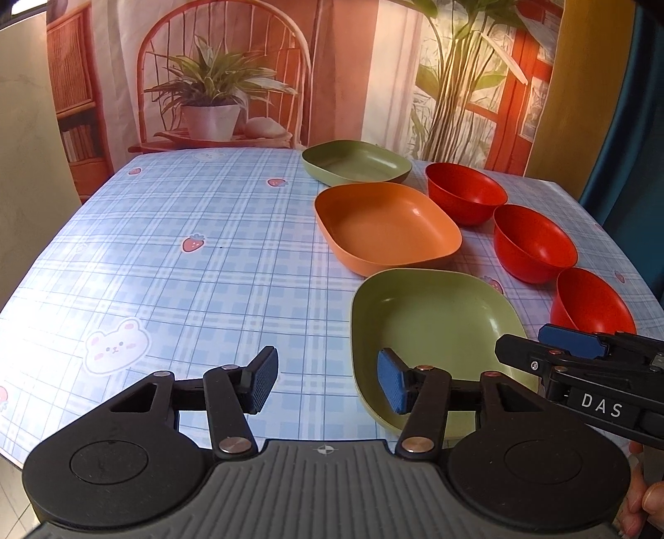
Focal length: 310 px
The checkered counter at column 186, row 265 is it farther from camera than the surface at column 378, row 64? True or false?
False.

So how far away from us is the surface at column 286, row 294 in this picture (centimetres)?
Roughly 27.1 cm.

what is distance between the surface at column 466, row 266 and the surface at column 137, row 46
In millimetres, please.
Straight line: 766 mm.

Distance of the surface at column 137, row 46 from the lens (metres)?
Close to 0.437 m.

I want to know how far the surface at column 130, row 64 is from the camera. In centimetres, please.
Roughly 46.7 cm.

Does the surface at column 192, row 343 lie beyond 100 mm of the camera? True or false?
True.

